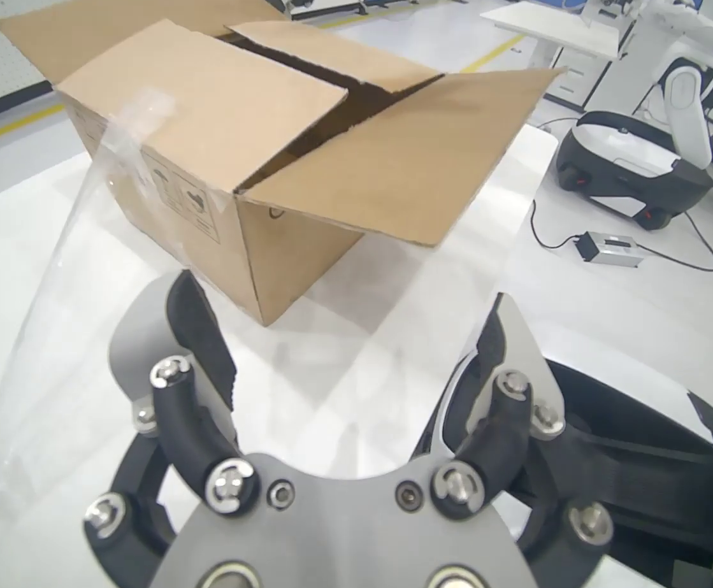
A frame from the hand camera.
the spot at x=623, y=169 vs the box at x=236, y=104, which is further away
spot at x=623, y=169
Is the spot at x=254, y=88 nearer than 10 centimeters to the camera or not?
No.
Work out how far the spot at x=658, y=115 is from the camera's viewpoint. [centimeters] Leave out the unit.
222.2
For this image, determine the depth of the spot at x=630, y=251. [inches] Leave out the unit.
52.7
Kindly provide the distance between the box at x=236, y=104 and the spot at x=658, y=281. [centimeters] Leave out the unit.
186.4
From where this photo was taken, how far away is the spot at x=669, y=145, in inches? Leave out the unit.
55.1
